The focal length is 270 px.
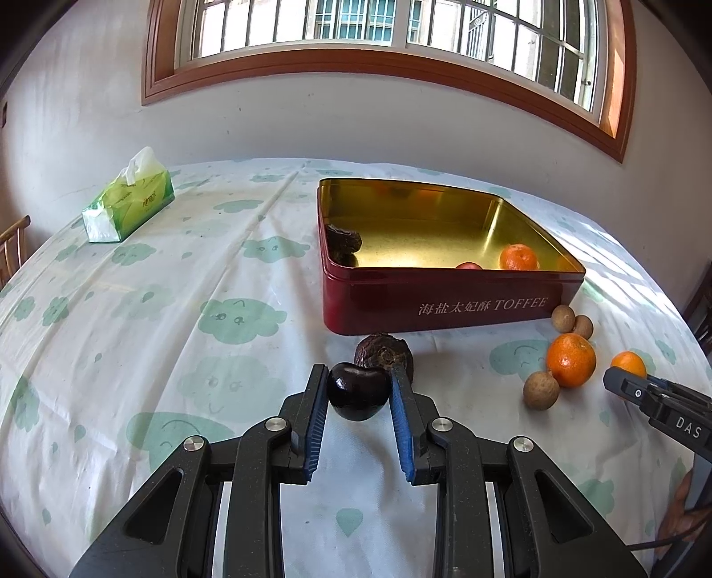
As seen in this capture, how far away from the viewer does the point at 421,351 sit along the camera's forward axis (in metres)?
0.171

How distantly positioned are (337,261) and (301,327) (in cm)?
8.3

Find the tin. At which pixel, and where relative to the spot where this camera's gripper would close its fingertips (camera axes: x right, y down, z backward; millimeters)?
(449, 298), offset (59, -37, -38)

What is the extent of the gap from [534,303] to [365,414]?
16.7 cm

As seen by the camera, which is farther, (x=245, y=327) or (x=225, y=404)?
(x=245, y=327)

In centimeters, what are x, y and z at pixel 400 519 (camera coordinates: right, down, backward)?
(1.9, 9.8, -9.2)

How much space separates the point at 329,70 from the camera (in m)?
0.476

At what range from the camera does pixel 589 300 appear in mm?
237

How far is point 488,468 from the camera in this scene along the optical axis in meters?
0.063

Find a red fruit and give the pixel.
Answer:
(468, 265)

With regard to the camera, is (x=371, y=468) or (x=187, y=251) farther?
(x=187, y=251)

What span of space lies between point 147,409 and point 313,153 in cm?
67.5

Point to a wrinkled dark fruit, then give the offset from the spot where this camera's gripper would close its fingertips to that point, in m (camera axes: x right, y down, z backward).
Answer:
(384, 351), offset (0.014, -0.009, -0.010)

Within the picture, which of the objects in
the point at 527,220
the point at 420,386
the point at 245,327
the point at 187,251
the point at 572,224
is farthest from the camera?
the point at 572,224

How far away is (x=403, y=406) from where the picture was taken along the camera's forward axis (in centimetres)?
9.0

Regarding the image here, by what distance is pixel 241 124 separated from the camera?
56.7 centimetres

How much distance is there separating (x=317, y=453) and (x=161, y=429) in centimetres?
10.0

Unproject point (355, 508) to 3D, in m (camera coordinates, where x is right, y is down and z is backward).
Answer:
(-0.001, 0.092, -0.096)

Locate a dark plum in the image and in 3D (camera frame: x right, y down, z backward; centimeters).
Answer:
[358, 390], at (0.0, 3.6, -10.7)

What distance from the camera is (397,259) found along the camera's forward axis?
251mm

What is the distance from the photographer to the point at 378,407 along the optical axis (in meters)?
0.111
